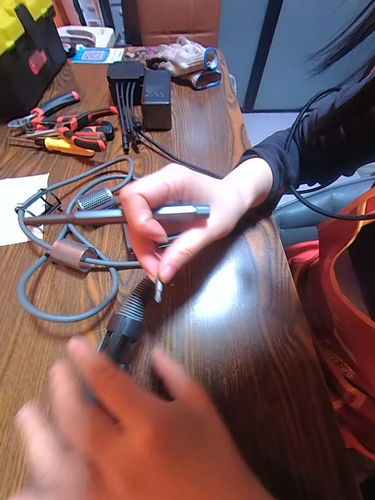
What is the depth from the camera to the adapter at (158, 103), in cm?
39.6
